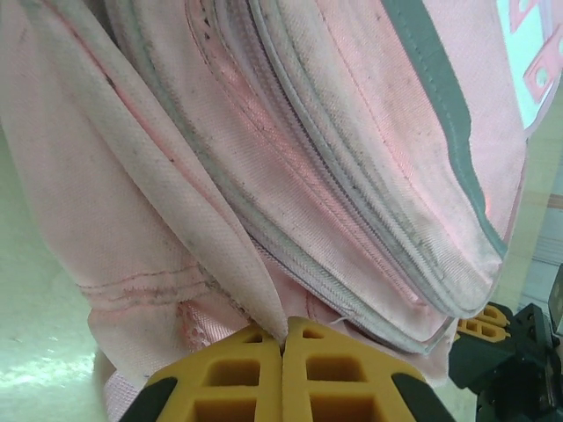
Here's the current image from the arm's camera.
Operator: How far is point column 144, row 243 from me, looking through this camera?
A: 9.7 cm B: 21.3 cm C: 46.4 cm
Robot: A
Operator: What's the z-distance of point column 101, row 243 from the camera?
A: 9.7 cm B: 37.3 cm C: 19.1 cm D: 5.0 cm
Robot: A
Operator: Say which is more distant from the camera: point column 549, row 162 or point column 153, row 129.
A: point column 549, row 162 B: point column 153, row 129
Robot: A
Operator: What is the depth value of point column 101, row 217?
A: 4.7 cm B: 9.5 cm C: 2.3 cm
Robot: B
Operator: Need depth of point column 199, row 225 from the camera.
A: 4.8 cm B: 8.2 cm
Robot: B
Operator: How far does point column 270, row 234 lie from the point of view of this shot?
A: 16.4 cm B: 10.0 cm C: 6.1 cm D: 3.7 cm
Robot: B
